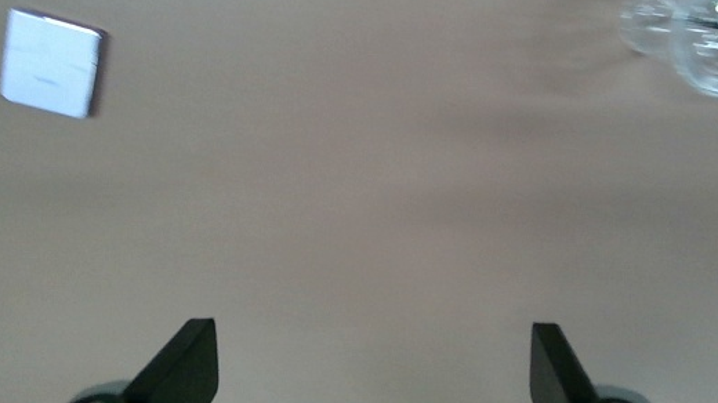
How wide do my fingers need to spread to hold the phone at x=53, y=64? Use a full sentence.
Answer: From the image, the width of the phone at x=53, y=64 is estimated at 8.9 centimeters.
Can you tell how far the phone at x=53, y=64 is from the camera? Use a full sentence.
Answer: The camera is separated from the phone at x=53, y=64 by 49.9 centimeters.
